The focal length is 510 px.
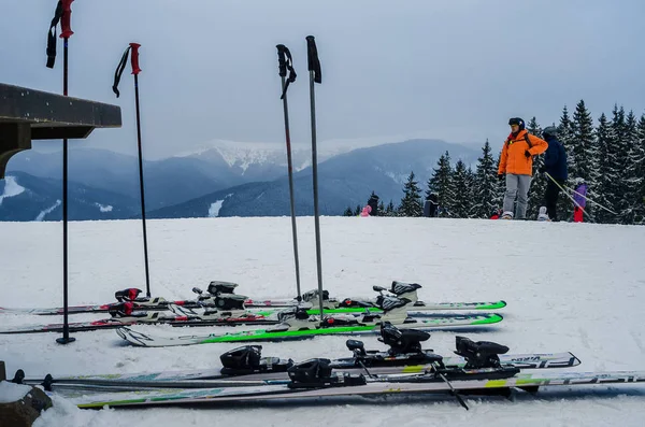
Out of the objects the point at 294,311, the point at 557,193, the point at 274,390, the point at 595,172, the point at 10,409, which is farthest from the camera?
the point at 595,172

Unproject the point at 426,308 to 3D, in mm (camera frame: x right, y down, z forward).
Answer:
(1229, 1121, 6035)

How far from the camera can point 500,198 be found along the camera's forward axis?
142 feet

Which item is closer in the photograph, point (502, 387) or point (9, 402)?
point (9, 402)

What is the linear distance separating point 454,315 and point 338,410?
303 centimetres

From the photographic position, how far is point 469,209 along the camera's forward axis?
157ft

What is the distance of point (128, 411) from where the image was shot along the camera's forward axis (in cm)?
349

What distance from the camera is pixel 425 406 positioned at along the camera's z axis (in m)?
3.64

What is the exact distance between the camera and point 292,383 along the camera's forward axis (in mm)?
3715

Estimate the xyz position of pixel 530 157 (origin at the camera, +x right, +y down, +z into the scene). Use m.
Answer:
(5.19, -1.39, 12.70)

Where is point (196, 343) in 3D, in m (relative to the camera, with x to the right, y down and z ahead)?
(-1.26, 1.30, 5.08)

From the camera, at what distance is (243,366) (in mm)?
4023

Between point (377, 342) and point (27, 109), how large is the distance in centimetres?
385

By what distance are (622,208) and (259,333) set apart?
47470 mm

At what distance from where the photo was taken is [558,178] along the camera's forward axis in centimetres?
1396

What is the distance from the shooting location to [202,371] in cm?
411

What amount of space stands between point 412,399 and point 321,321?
5.76 feet

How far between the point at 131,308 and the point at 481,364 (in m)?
3.99

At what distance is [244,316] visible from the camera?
5.92 metres

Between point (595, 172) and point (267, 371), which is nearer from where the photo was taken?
point (267, 371)

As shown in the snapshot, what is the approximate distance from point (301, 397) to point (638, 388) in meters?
2.63

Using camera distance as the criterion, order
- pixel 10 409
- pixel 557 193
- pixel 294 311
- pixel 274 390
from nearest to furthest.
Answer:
pixel 10 409
pixel 274 390
pixel 294 311
pixel 557 193

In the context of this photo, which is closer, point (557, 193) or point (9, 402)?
point (9, 402)
